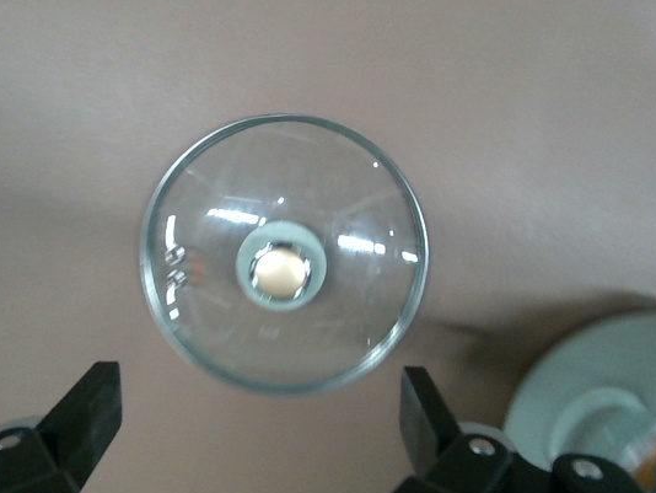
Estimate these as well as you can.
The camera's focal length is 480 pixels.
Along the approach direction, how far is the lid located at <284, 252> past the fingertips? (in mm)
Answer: 205 mm
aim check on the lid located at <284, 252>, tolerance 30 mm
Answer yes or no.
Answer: yes
